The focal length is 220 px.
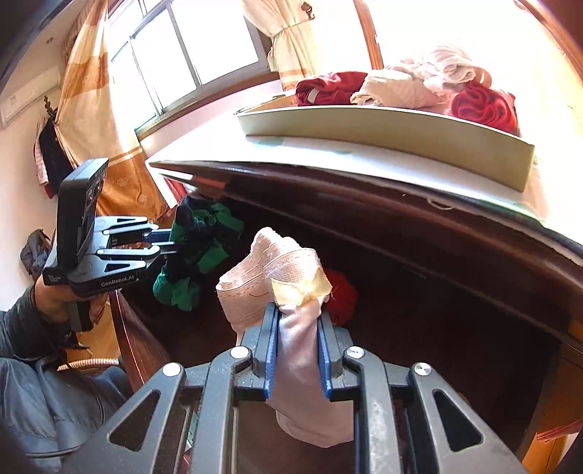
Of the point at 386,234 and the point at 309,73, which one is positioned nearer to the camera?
the point at 386,234

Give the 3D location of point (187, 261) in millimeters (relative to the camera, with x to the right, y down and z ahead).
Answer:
(-110, 10, 214)

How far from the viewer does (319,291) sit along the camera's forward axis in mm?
109

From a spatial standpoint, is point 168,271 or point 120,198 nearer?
point 168,271

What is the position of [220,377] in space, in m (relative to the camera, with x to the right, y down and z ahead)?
(-0.024, 0.041, 0.062)

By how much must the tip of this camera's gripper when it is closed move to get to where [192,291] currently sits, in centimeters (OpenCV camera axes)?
(-11.2, 0.7, 9.6)

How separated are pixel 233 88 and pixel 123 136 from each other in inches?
42.28

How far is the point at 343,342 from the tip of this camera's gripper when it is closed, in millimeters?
49

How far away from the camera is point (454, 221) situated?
8.6 centimetres

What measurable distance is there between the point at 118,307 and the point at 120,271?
0.05m

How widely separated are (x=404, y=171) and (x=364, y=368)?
0.10 meters

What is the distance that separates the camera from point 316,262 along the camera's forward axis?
0.12 metres

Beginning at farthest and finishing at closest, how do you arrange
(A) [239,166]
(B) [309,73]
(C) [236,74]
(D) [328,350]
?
(C) [236,74] > (B) [309,73] > (A) [239,166] > (D) [328,350]

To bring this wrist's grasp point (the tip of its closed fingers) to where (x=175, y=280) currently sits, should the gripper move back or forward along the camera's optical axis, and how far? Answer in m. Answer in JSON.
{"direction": "forward", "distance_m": 0.084}

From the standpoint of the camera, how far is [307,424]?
9.5 cm

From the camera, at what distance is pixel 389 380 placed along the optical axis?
0.209 ft

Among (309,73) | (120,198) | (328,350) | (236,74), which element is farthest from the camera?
(120,198)

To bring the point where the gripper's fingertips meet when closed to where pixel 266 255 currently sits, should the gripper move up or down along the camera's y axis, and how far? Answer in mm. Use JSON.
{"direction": "up", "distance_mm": 34}

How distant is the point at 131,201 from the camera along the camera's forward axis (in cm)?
147.7

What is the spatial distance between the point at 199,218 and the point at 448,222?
0.22m

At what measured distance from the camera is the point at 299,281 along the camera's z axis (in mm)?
109

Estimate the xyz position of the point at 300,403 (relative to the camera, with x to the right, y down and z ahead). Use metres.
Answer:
(0.003, 0.077, 0.095)

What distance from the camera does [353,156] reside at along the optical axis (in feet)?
0.44

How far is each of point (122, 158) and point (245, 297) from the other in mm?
1979

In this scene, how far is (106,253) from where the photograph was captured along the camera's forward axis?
157 millimetres

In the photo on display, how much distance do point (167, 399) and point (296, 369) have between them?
0.196 ft

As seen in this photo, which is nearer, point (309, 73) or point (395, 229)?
point (395, 229)
